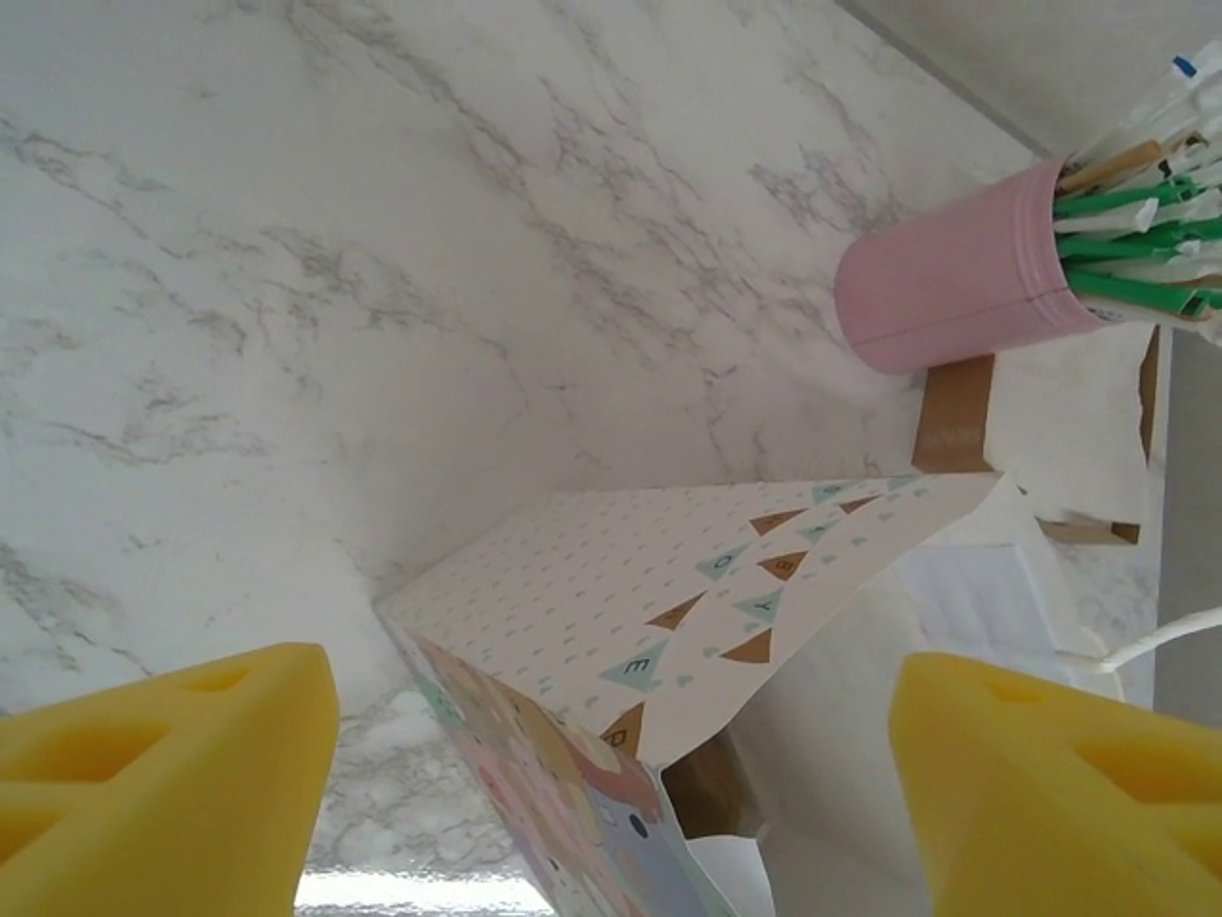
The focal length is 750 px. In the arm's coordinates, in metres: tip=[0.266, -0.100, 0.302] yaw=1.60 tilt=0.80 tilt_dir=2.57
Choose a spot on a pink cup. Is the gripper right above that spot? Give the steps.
Pink cup: pixel (961, 281)
Going straight down, the gripper lands at: (303, 584)
Error right in the picture ≈ 0.345 m
Error up in the picture ≈ 0.179 m
Picture right, in the arm's axes = (cos(yaw), sin(yaw)) = (cos(1.60), sin(1.60)) = (-0.029, 1.000)
Picture up, in the arm's axes = (-sin(yaw), cos(yaw)) = (-1.000, -0.029)
Move = error right · picture right + error up · picture up = 0.345 · (-0.029, 1.000) + 0.179 · (-1.000, -0.029) = (-0.189, 0.340) m
Target = tip + move = (0.266, -0.100) + (-0.189, 0.340) = (0.077, 0.240) m
Length of the move = √((-0.189)² + 0.340²) = 0.389 m
Lined up (within 0.02 m)? 0.389 ≥ 0.02, so no
